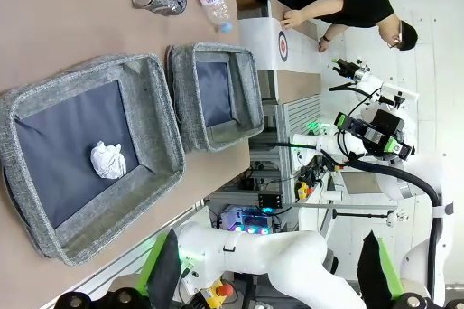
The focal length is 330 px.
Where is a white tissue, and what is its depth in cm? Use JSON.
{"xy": [108, 163], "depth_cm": 52.3}
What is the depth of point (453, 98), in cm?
201.5
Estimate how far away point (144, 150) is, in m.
0.630
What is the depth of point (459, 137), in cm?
206.0
